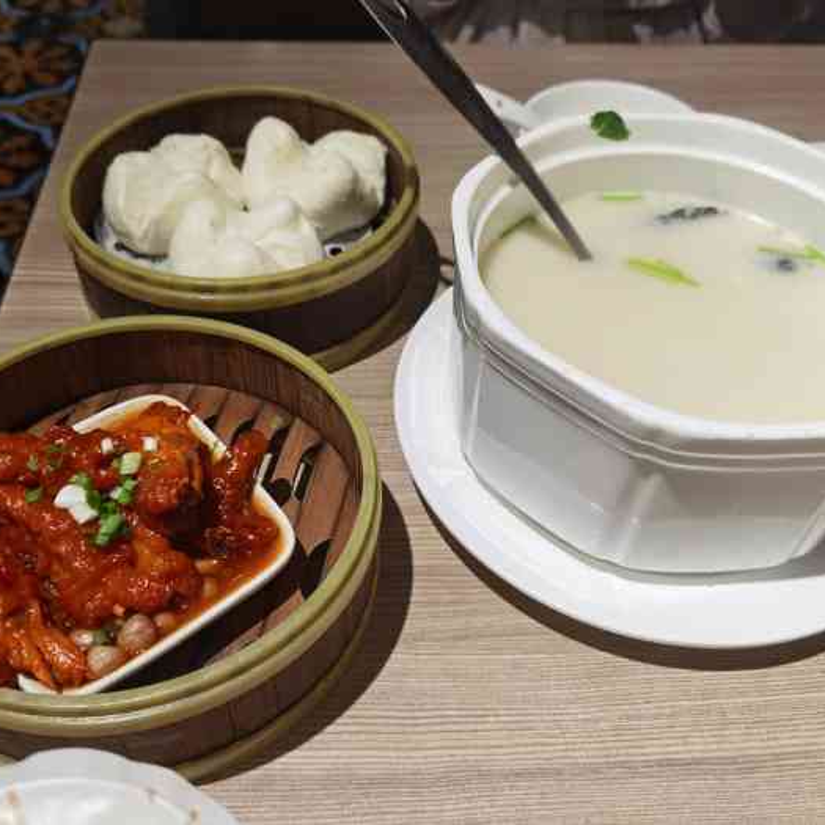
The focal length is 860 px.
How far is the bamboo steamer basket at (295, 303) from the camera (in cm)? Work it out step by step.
Edges: (64, 236), (434, 236)
Actual size ≈ 19.4 cm
Apparent size = 434 − 64 = 370 px
Distance = focal length × actual size ÷ apparent size = 860 × 19.4 ÷ 370 = 45.1 cm
